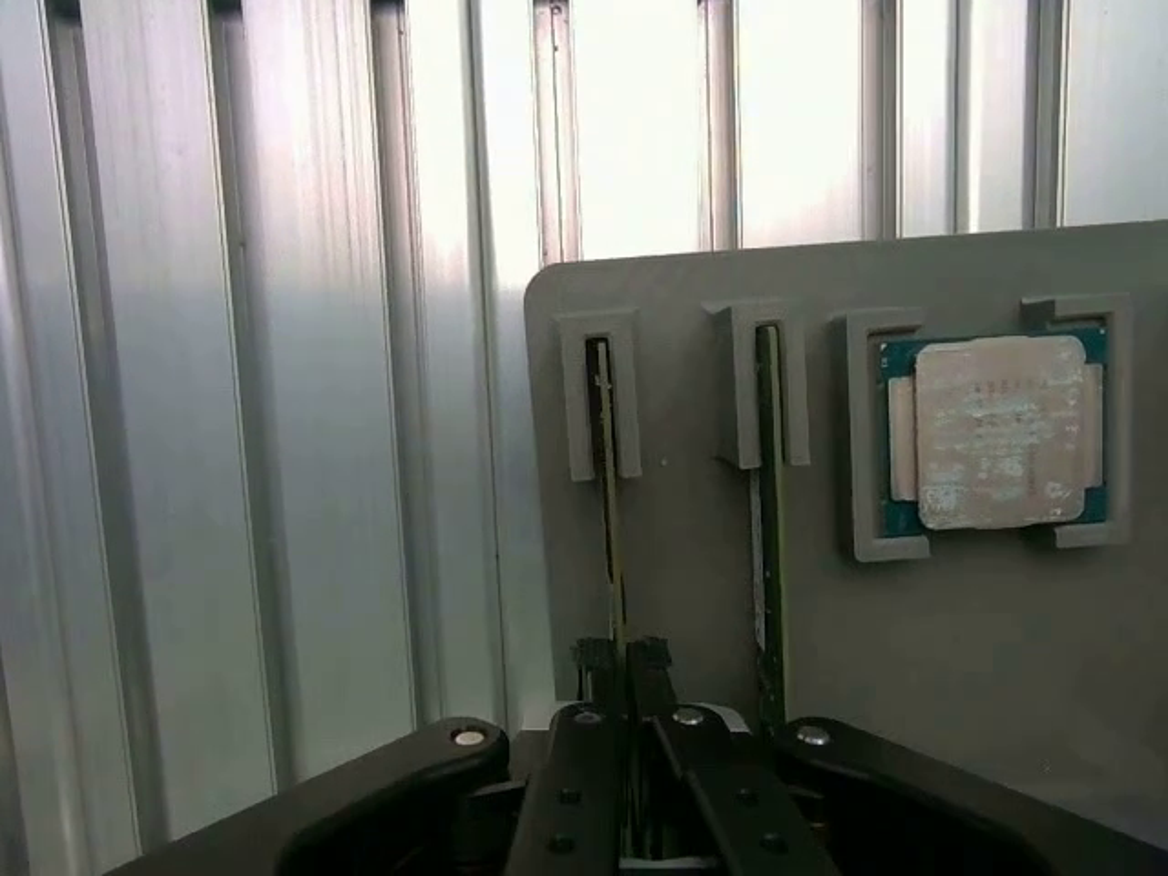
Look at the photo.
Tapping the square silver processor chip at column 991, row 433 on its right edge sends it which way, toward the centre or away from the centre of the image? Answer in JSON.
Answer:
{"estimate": "toward the centre"}
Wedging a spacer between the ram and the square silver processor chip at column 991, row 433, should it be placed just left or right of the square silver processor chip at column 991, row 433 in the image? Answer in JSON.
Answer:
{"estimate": "left"}
